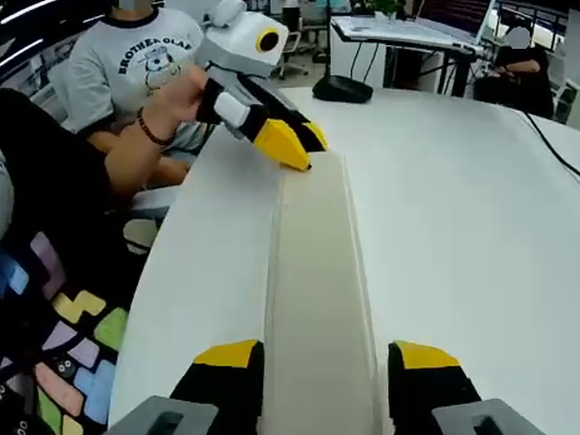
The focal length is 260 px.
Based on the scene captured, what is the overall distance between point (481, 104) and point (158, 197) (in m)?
0.64

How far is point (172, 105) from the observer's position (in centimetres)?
27.3

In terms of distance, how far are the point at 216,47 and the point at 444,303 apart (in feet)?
0.95

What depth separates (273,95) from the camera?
25.5cm

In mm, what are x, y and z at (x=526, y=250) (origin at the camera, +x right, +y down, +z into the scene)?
(214, 28, 168)

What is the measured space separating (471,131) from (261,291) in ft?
1.24

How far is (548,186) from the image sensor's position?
224mm

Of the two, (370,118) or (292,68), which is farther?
(292,68)

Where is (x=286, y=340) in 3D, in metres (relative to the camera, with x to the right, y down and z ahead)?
(-0.003, 0.053, 0.105)

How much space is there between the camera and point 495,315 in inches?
5.42

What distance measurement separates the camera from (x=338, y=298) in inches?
4.70

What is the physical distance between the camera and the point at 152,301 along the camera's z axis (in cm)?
17.9

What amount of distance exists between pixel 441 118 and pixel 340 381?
16.17 inches

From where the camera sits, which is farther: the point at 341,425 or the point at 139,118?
the point at 139,118

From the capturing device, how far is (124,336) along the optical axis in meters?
0.16

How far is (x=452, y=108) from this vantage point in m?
0.38

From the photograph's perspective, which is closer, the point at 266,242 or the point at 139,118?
the point at 266,242

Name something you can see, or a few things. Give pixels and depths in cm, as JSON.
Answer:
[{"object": "white table", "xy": [494, 238], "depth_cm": 18.3}, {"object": "stand", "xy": [342, 89], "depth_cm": 37.8}, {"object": "seated person", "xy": [130, 63], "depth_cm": 45.8}]
